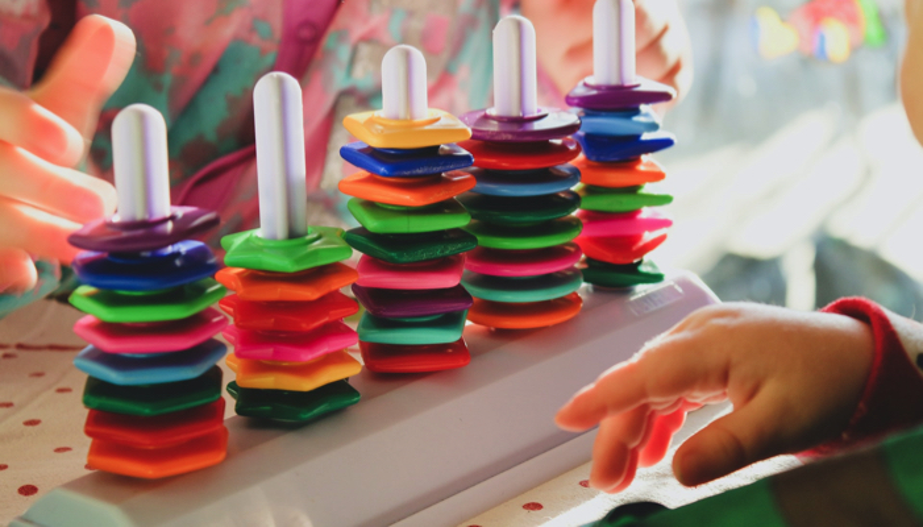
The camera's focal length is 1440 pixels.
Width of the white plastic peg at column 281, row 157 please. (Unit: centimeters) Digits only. 1.5
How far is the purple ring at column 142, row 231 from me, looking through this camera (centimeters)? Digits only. 42.6
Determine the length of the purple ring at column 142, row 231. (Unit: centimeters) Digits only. 4.4
